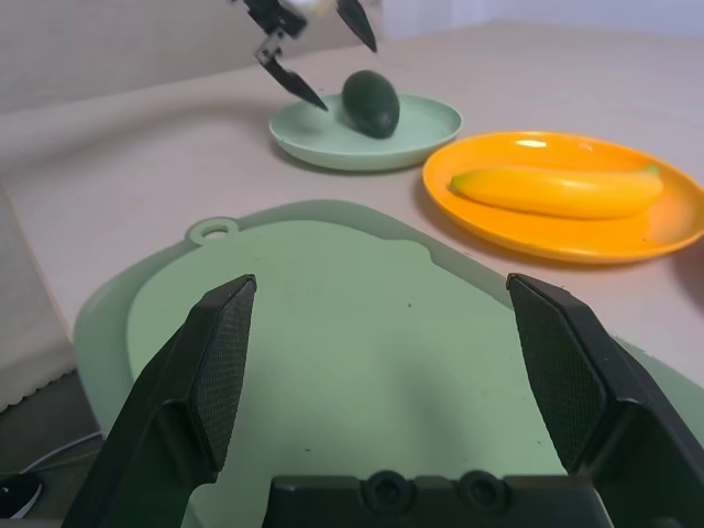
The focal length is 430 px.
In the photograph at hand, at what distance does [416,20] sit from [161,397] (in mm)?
1161

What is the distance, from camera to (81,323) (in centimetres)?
25.0

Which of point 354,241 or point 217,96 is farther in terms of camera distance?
point 217,96

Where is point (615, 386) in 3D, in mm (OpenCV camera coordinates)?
(49, 22, 78)

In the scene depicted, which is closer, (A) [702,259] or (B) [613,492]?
(B) [613,492]

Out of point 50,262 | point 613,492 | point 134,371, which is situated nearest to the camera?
point 613,492

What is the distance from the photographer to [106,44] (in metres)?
0.855

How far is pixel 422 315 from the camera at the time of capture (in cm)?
24.9

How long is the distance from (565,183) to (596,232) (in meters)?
0.042

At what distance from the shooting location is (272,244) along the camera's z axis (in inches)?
12.03

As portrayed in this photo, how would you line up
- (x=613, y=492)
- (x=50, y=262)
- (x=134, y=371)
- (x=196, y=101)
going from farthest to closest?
(x=196, y=101) > (x=50, y=262) > (x=134, y=371) > (x=613, y=492)

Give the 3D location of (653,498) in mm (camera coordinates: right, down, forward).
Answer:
(51, 39, 72)

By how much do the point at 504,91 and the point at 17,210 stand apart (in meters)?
0.569

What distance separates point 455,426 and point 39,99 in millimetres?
994

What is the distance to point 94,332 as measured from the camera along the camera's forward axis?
0.800 feet

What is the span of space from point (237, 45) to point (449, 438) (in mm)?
1046

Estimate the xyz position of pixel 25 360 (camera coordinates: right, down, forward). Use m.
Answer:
(-0.776, 0.234, 1.037)

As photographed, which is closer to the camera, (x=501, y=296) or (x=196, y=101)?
(x=501, y=296)

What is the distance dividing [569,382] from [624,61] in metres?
0.786

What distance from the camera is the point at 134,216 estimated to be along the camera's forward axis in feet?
1.148

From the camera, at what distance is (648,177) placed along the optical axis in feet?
1.023

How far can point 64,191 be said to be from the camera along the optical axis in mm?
388

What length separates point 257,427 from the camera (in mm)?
192
